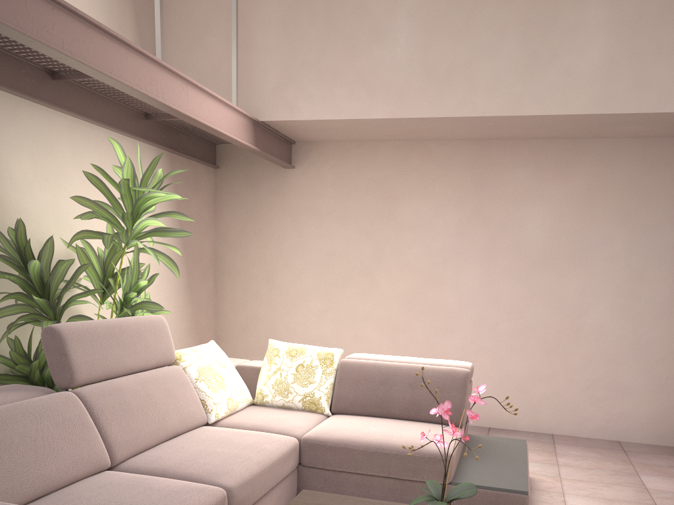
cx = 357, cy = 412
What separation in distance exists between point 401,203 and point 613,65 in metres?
1.73

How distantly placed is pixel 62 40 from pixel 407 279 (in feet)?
9.71

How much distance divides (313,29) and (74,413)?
3.23 meters

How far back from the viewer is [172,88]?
3.25m

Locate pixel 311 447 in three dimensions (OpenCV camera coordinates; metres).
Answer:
(-0.23, 0.18, 3.04)

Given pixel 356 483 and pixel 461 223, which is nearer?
pixel 356 483

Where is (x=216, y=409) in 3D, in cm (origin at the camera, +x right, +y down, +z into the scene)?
(-75, -1, 319)

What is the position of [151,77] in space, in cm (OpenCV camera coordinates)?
(-106, -172, 307)

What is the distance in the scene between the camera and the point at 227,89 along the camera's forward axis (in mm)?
4285

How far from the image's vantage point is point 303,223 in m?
5.04

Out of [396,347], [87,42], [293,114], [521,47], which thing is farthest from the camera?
[396,347]

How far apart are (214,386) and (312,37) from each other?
259 cm

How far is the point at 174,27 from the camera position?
4292 mm

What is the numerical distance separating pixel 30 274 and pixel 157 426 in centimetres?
99

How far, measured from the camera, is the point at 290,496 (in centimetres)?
301

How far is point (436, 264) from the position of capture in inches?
190

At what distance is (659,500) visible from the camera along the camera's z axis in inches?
136

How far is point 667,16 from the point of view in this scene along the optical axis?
11.5ft

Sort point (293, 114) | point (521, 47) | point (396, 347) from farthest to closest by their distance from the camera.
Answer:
point (396, 347), point (293, 114), point (521, 47)

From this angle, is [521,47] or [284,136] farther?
[284,136]

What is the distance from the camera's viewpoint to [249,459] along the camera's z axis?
261 cm

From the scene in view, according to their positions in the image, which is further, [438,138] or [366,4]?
[438,138]

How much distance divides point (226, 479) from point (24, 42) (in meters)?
1.90
